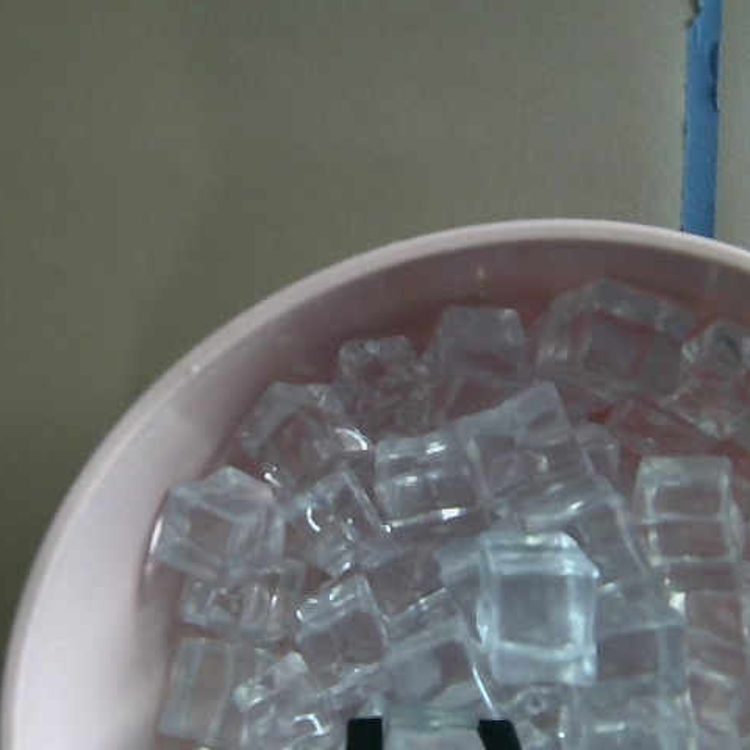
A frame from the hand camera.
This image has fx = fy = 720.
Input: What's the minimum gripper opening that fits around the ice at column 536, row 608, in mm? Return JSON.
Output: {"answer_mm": 25}
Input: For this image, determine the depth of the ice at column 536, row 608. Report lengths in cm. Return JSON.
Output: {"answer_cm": 14.5}
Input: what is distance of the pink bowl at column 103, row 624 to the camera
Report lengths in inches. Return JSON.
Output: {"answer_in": 6.3}
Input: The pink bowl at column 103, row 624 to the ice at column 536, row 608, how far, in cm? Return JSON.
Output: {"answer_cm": 9.4}
